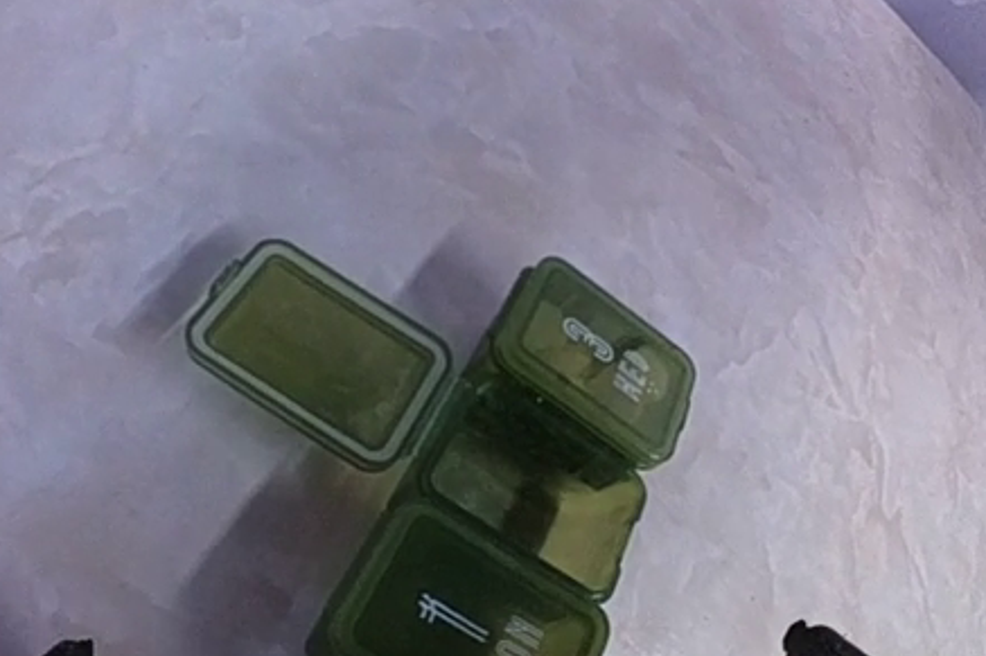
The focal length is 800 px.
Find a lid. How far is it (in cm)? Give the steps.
Pixel: (283, 328)
Opposite edges: (216, 284), (421, 418)
Apparent size = √((421 - 216)² + (418 - 284)²) = 245 px
Physical size ≈ 4.2 cm
Distance = focal length · physical size / apparent size = 800 · 4.2 / 245 = 13.7 cm
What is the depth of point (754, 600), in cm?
16.6
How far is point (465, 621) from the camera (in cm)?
11.1
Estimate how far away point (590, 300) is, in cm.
15.0
